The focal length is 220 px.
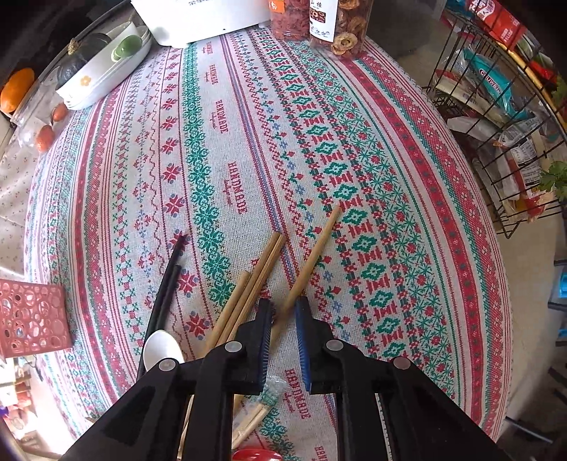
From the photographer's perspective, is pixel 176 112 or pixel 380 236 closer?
pixel 380 236

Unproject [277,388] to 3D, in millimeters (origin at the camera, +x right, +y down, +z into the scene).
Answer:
(-5, 88, 117)

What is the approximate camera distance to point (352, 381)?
5.7 centimetres

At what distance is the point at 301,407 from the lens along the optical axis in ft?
0.38

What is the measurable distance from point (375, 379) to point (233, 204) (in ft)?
0.41

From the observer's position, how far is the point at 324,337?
0.270ft

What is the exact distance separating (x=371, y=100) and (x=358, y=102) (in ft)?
0.05

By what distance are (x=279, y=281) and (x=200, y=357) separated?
0.238ft

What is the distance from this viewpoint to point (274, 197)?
136 mm

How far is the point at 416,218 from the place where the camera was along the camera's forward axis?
0.13 m

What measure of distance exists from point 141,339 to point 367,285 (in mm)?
164

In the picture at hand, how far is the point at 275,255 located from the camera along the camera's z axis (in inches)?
5.15

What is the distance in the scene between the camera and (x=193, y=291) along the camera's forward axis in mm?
130

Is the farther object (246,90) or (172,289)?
(246,90)

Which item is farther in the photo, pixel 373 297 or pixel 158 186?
pixel 158 186

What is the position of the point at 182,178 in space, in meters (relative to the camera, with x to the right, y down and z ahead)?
(-0.076, -0.053, 0.144)

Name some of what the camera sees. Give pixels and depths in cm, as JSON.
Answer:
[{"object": "loose chopstick", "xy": [315, 248], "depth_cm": 13.0}, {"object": "tablecloth", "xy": [354, 142], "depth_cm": 13.9}]

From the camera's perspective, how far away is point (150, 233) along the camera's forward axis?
13.8cm
